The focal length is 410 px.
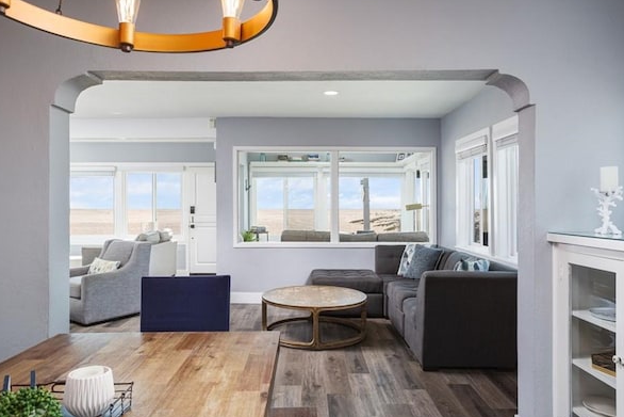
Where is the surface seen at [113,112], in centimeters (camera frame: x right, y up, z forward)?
(-272, 131, 561)

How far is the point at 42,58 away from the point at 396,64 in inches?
74.1

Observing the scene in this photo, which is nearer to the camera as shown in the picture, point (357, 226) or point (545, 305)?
point (545, 305)

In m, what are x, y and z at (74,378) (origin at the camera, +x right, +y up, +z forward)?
(-0.61, -0.44, 1.04)

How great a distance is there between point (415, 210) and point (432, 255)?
135cm

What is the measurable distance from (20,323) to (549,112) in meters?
3.01

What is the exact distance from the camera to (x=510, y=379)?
10.2 feet

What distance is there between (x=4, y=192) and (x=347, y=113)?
4.06 metres

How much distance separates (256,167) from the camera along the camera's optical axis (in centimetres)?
599

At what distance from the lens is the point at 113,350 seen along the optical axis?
1.58m

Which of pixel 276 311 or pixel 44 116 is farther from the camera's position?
pixel 276 311

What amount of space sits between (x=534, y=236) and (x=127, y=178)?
25.3 feet

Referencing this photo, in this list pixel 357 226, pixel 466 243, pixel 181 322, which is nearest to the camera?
pixel 181 322

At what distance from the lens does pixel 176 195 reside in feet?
27.1

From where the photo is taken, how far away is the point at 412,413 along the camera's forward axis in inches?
101

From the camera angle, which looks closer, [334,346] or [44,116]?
[44,116]

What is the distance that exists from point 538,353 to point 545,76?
4.76 feet

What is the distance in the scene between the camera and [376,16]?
85.6 inches

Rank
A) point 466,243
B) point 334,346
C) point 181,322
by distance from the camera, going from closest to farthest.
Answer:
point 181,322 → point 334,346 → point 466,243

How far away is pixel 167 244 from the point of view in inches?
265

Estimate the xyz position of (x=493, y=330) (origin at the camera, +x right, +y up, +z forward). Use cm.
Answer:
(143, -95, 320)

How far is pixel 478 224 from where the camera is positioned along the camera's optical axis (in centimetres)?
462

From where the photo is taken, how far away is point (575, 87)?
2168 millimetres
